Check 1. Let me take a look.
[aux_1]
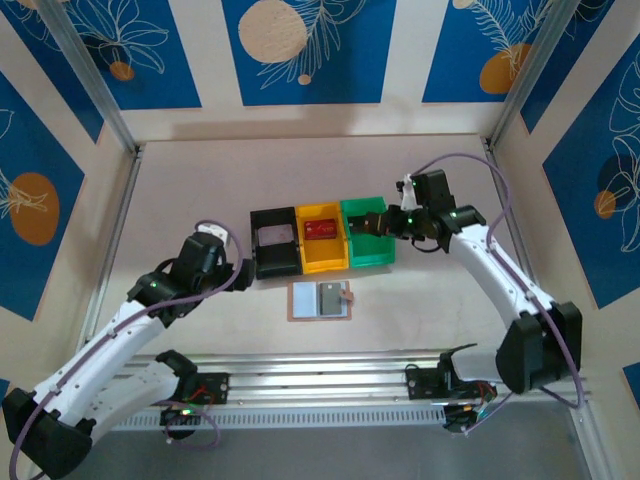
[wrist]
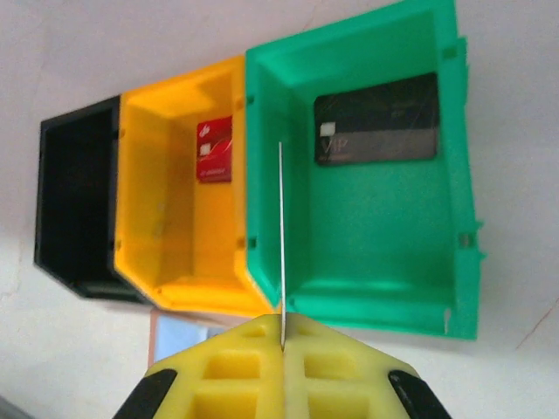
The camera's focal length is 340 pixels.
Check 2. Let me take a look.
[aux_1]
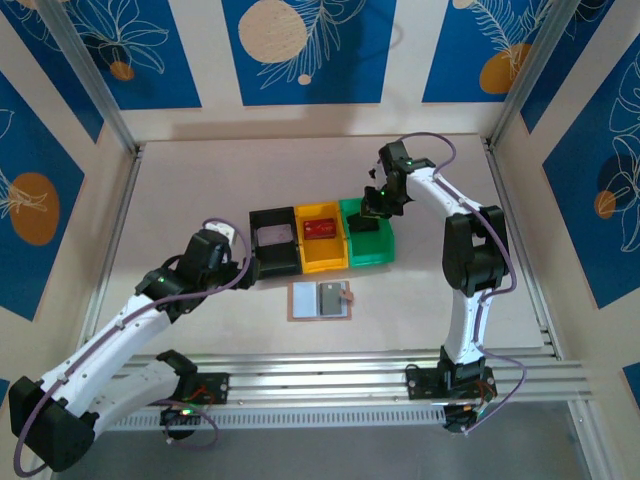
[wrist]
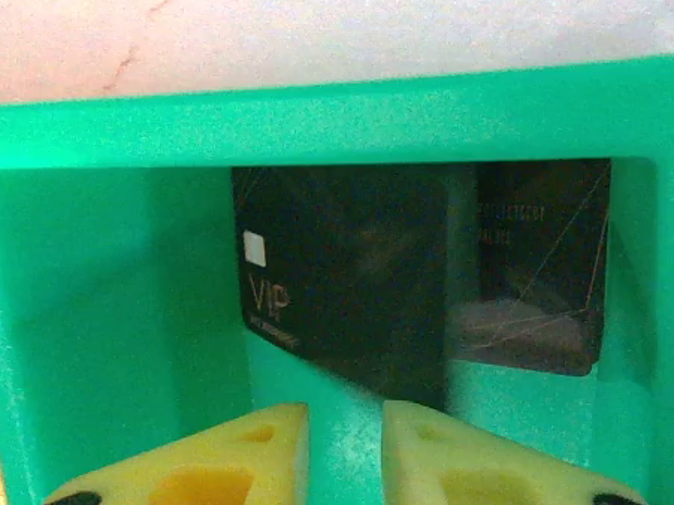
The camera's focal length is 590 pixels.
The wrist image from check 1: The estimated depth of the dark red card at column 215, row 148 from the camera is 302 mm.
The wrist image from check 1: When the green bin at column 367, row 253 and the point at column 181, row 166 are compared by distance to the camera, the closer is the green bin at column 367, row 253.
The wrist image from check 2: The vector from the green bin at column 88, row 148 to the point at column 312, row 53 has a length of 79 mm.
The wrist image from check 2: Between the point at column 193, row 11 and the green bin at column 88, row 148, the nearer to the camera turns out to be the green bin at column 88, row 148.
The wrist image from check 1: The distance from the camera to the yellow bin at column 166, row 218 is 290 mm.
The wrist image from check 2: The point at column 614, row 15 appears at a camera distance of 122 mm.
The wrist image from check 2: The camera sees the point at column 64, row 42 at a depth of 178 mm.
